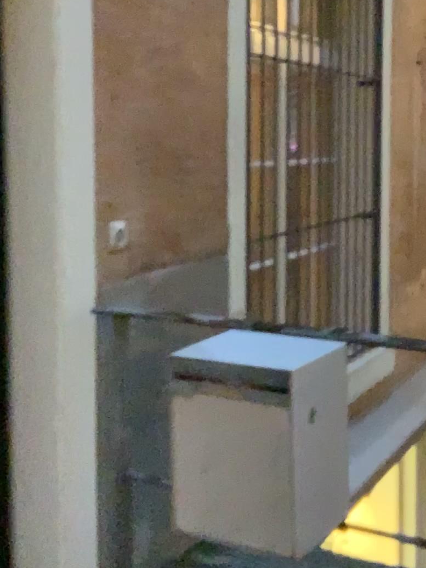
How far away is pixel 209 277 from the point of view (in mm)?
3057

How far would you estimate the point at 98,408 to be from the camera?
8.34 feet

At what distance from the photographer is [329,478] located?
198 cm

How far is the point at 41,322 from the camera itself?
242 centimetres

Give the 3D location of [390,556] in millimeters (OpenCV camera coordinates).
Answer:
(585, 888, 2983)

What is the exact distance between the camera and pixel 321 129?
380 centimetres

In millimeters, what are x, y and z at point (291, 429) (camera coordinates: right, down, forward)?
(165, 299, 1868)

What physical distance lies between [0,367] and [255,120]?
53.6 inches

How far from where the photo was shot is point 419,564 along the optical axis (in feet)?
9.55

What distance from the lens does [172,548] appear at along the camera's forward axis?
294 cm

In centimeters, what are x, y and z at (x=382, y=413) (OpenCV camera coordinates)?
(84, 63, 443)

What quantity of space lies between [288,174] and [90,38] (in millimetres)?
1361

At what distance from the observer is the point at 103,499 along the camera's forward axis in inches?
101

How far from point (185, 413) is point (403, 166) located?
3.14 meters

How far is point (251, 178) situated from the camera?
325cm

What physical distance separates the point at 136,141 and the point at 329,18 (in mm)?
1606
